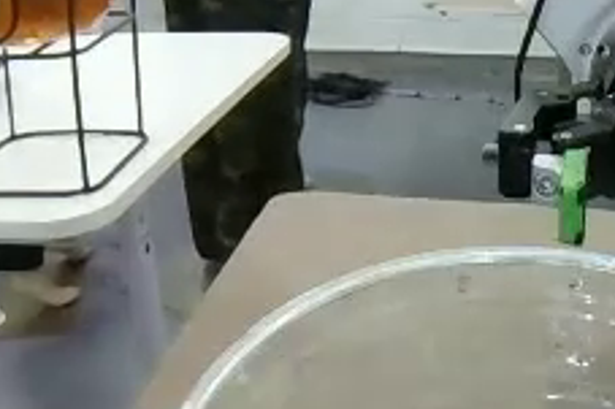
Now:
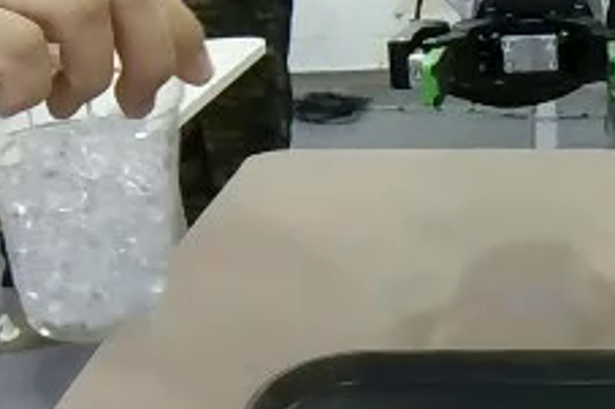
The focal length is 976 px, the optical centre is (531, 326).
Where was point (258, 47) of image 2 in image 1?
[283, 46]
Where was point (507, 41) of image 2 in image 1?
out of view
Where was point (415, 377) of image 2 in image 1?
out of view
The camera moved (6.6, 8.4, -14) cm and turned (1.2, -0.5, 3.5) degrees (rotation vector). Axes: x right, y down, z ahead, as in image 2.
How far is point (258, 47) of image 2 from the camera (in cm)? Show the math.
In image 1: (283, 46)
Lens distortion: too large to triangulate
Depth: about 124.0 cm
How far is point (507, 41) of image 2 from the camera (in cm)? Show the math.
In image 1: out of view, so can't triangulate
Depth: about 50.5 cm
